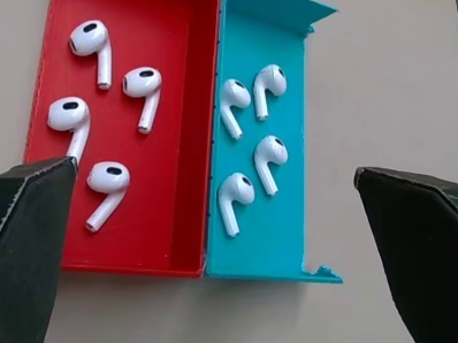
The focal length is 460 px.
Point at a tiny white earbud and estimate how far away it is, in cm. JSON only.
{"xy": [90, 38], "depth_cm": 20.5}
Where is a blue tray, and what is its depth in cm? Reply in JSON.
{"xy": [266, 21], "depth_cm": 26.5}
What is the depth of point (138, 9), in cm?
23.2
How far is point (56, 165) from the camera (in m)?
0.093
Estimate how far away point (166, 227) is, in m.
0.211
